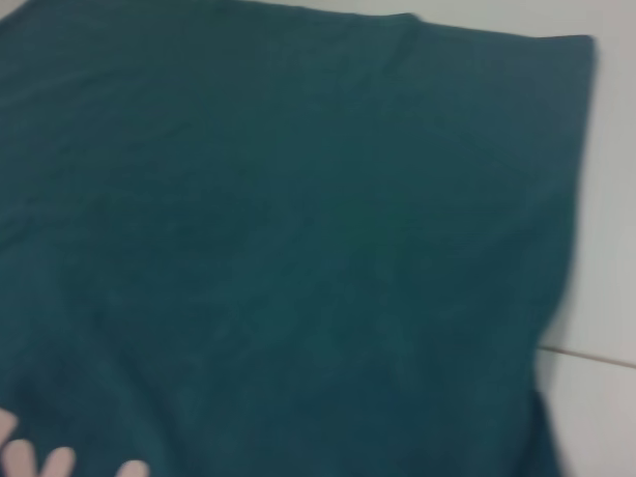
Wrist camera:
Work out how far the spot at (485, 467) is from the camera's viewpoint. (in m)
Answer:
Depth: 0.279 m.
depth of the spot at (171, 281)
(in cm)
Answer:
Looks like 37.0 cm.
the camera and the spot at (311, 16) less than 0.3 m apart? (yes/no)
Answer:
No.
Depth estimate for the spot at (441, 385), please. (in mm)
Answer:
Depth: 311 mm.
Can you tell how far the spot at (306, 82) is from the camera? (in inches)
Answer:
Maybe 20.7 in.
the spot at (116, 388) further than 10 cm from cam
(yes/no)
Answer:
Yes.
